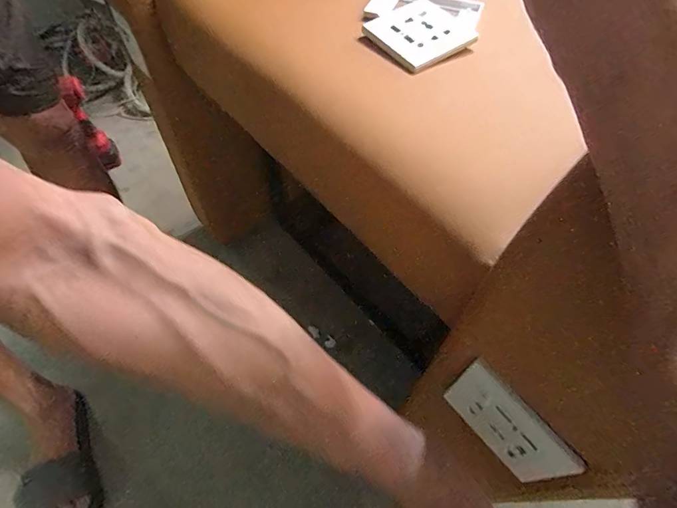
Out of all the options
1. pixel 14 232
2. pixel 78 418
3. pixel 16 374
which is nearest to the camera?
pixel 14 232

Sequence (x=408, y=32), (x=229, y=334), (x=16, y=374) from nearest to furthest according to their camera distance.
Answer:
(x=229, y=334), (x=408, y=32), (x=16, y=374)

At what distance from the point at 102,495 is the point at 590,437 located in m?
0.824

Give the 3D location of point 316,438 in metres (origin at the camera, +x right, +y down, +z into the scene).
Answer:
(-0.013, 0.113, 0.236)

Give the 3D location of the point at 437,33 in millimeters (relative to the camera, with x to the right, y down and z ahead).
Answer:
(102, -225, 394)

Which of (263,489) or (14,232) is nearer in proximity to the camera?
(14,232)

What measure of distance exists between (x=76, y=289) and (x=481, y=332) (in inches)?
9.63

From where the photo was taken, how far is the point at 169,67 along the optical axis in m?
0.572

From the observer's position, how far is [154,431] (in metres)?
0.779

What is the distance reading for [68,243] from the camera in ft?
0.638

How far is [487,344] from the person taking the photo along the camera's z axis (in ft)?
0.870

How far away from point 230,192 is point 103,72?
1.072 metres

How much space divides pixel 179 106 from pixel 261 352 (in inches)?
20.47

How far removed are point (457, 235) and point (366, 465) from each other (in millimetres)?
165

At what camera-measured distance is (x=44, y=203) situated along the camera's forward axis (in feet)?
0.617

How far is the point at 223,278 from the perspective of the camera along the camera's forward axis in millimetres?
241

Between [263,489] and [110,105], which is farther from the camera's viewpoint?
[110,105]

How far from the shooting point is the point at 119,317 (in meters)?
0.199

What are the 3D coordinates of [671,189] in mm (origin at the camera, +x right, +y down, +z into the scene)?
(101, -20, 117)

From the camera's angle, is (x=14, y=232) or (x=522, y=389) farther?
(x=522, y=389)

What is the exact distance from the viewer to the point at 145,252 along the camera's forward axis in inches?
8.48

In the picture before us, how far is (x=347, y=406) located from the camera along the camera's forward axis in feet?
0.783

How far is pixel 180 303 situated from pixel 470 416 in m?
0.245
